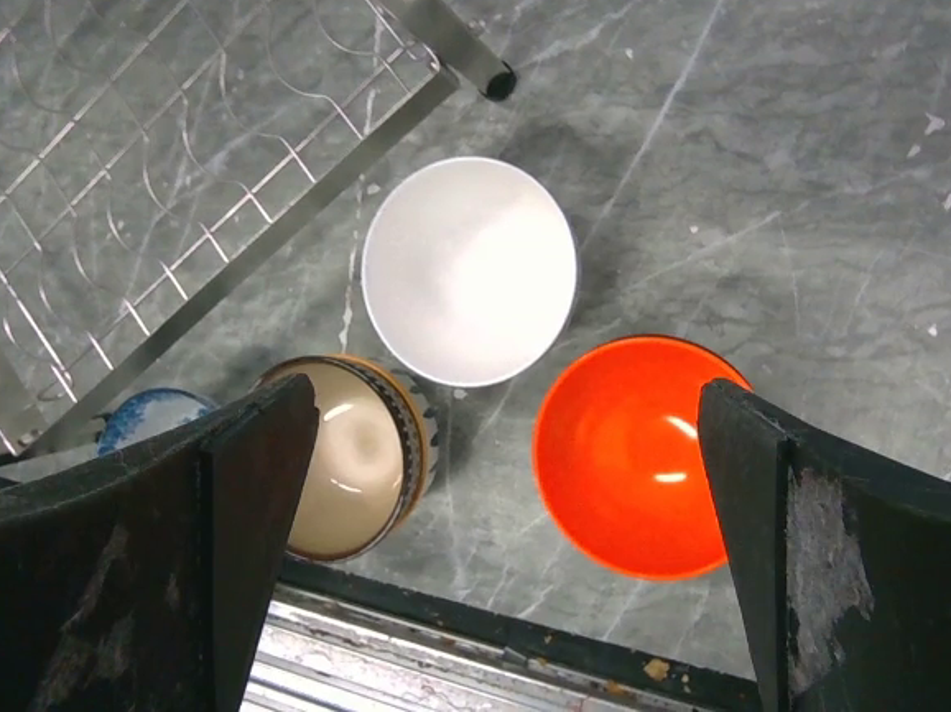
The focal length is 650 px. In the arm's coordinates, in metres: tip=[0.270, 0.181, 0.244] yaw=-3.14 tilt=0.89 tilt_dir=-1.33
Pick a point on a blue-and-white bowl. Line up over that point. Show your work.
Blue-and-white bowl: pixel (153, 416)
Where the gripper would land: (620, 340)
Offset right in the picture ≈ -0.310 m
Offset up in the picture ≈ -0.061 m
Picture right, in the arm's axes = (cos(yaw), sin(yaw)) = (cos(-3.14), sin(-3.14)) = (-1.000, -0.002)
Picture up, in the arm's axes = (-sin(yaw), cos(yaw)) = (0.002, -1.000)
Move = offset right * picture right + offset up * picture up = -0.310 * (-1.000, -0.002) + (-0.061) * (0.002, -1.000) = (0.310, 0.062) m
Goal = tip + move = (0.270, 0.181) + (0.310, 0.062) = (0.580, 0.243) m
Length of the move = sqrt(0.310^2 + 0.062^2) = 0.316 m
Lined up to begin with (within 0.02 m)? 0.316 >= 0.02, so no
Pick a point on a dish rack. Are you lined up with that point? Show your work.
Dish rack: pixel (191, 135)
Where the gripper would land: (620, 340)
Offset right in the picture ≈ -0.311 m
Offset up in the picture ≈ 0.131 m
Picture right, in the arm's axes = (cos(yaw), sin(yaw)) = (cos(-3.14), sin(-3.14)) = (-1.000, -0.002)
Picture up, in the arm's axes = (-sin(yaw), cos(yaw)) = (0.002, -1.000)
Move = offset right * picture right + offset up * picture up = -0.311 * (-1.000, -0.002) + 0.131 * (0.002, -1.000) = (0.311, -0.130) m
Goal = tip + move = (0.270, 0.181) + (0.311, -0.130) = (0.581, 0.051) m
Length of the move = sqrt(0.311^2 + (-0.130)^2) = 0.337 m
Lined up (within 0.02 m)? 0.337 >= 0.02, so no
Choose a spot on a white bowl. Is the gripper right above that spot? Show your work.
White bowl: pixel (469, 268)
Where the gripper would land: (620, 340)
Offset right in the picture ≈ -0.096 m
Offset up in the picture ≈ 0.036 m
Picture right, in the arm's axes = (cos(yaw), sin(yaw)) = (cos(-3.14), sin(-3.14)) = (-1.000, -0.002)
Picture up, in the arm's axes = (-sin(yaw), cos(yaw)) = (0.002, -1.000)
Move = offset right * picture right + offset up * picture up = -0.096 * (-1.000, -0.002) + 0.036 * (0.002, -1.000) = (0.096, -0.036) m
Goal = tip + move = (0.270, 0.181) + (0.096, -0.036) = (0.366, 0.145) m
Length of the move = sqrt(0.096^2 + (-0.036)^2) = 0.103 m
Lined up (within 0.02 m)? 0.103 >= 0.02, so no
